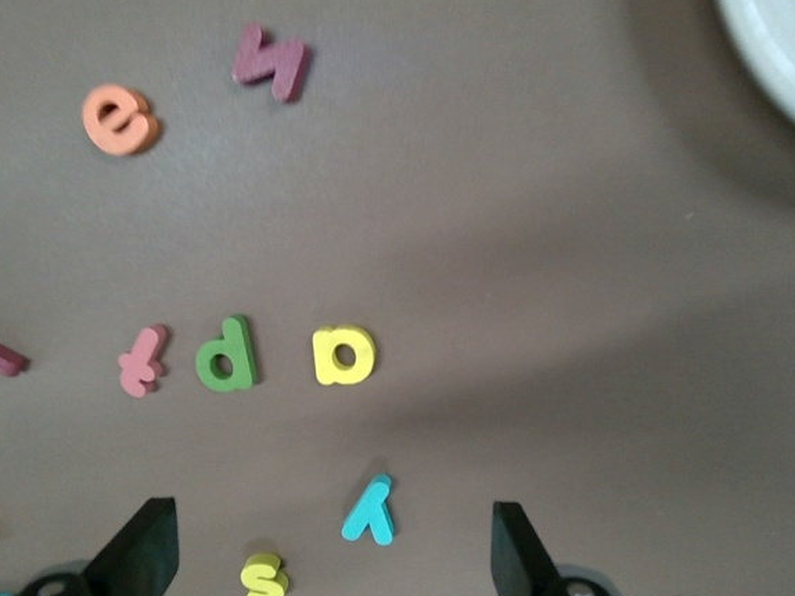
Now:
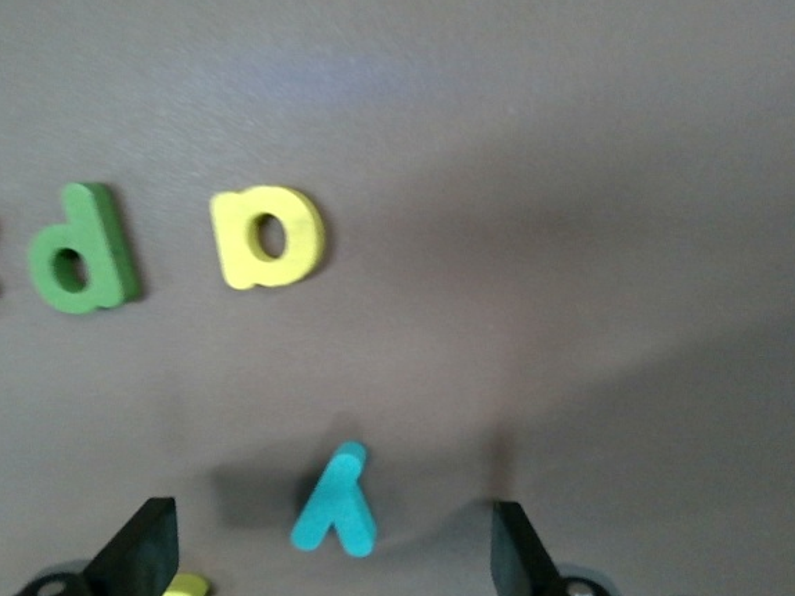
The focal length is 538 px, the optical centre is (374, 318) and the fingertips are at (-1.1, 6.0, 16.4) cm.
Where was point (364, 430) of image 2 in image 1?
[392, 467]
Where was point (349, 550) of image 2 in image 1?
[378, 541]
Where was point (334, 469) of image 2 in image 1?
[371, 491]
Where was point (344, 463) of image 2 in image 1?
[377, 488]
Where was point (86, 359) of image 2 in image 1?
[220, 417]
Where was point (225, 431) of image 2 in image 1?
[302, 466]
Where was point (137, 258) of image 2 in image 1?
[261, 360]
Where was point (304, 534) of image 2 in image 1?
[349, 530]
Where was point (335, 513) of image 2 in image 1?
[370, 518]
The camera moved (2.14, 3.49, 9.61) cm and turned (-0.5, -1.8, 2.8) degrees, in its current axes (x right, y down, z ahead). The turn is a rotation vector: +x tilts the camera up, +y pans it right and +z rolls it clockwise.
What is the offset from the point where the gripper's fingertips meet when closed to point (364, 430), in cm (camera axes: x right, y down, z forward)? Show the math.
In image 1: (392, 467)
Lens distortion: small
Corrected for the turn = (392, 467) rotated by (0.5, 1.8, -2.8) degrees = (416, 461)
Shift in x = 416 - 364 = 52 px
Pixels from centre = 416 - 374 = 42 px
Depth = (focal length * move right - pixels from centre * move ahead) / shift = (538 * 2.14 - 42 * 9.61) / 52 = (1151.32 - 403.62) / 52 = 747.7 / 52 = 14.4 cm
Right of the camera = (x - centre x) * depth / focal length = (364 - 374) * 14.4 / 538 = -0.3 cm
Down from the camera = (y - centre y) * depth / focal length = (430 - 318) * 14.4 / 538 = 3.0 cm
From the fingertips = (right, down, depth) - fingertips = (-0.3, 3.0, 14.4) - (-1.1, 6.0, 16.4) = (0.8, -3.0, -2.0) cm
Would the fingertips close on that exact spot? no
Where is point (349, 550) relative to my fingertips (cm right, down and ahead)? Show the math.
In image 1: (378, 541)
Lens distortion: small
Corrected for the turn = (378, 541) rotated by (0.5, 1.8, -2.8) degrees = (406, 535)
Shift in x = 406 - 349 = 57 px
Pixels from centre = 406 - 374 = 32 px
Depth = (focal length * move right - pixels from centre * move ahead) / shift = (538 * 2.14 - 32 * 9.61) / 57 = (1151.32 - 307.52) / 57 = 843.8 / 57 = 14.8 cm
Right of the camera = (x - centre x) * depth / focal length = (349 - 374) * 14.8 / 538 = -0.7 cm
Down from the camera = (y - centre y) * depth / focal length = (550 - 318) * 14.8 / 538 = 6.4 cm
From the fingertips = (right, down, depth) - fingertips = (-0.7, 6.4, 14.8) - (-1.1, 6.0, 16.4) = (0.4, 0.4, -1.6) cm
Would the fingertips close on that exact spot? yes
